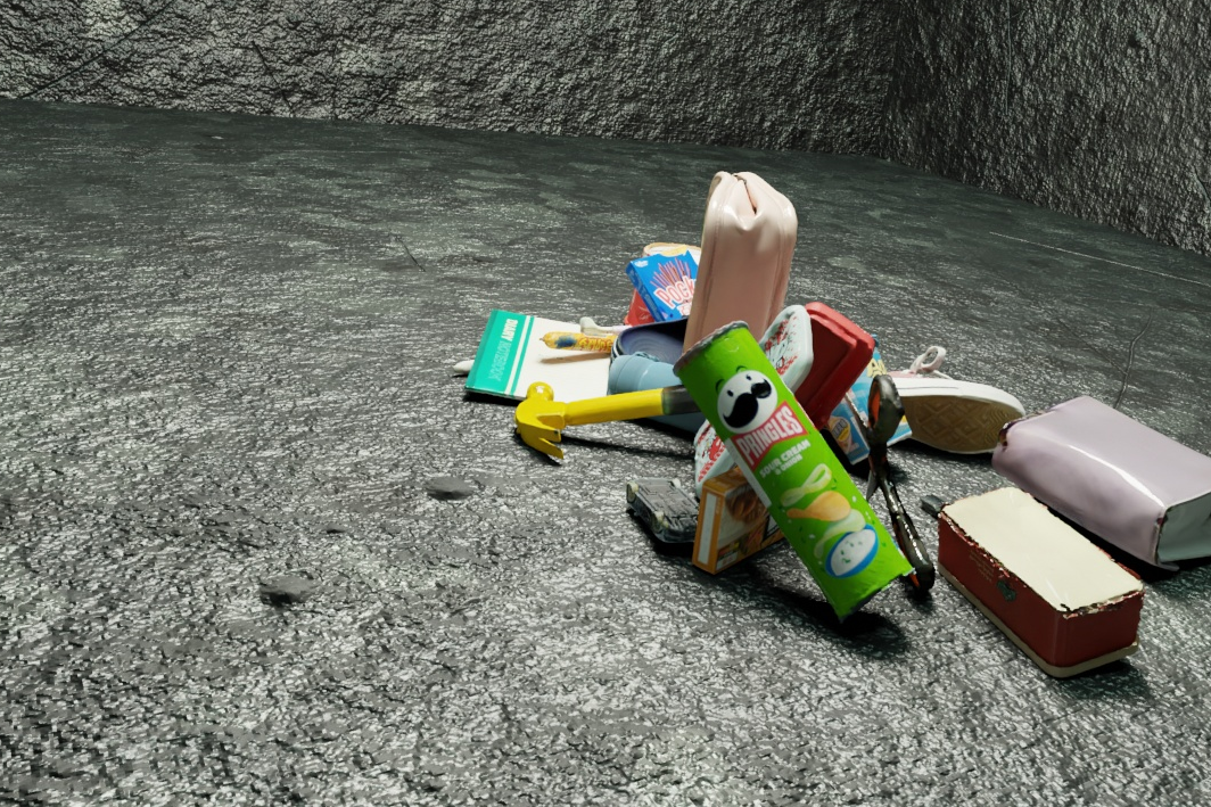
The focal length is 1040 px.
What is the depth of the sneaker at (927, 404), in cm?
116.6
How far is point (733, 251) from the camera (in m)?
1.06
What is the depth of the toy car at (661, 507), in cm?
88.8
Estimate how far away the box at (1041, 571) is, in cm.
83.1
